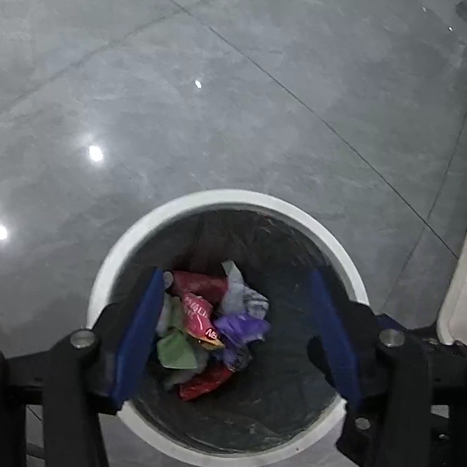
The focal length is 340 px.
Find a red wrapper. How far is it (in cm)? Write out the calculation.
Position in the image: (206, 286)
Edge pixels: (173, 284), (225, 292)
Size in the image = √((225 − 173)² + (292 − 284)²) = 53 px
Actual size ≈ 6.4 cm
Distance = focal length × actual size / size in the image = 340 × 6.4 / 53 = 41.1 cm
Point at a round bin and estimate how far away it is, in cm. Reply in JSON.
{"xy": [277, 407], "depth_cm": 29.2}
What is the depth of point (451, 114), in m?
0.937
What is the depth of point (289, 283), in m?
0.380
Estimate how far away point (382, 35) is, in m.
1.015
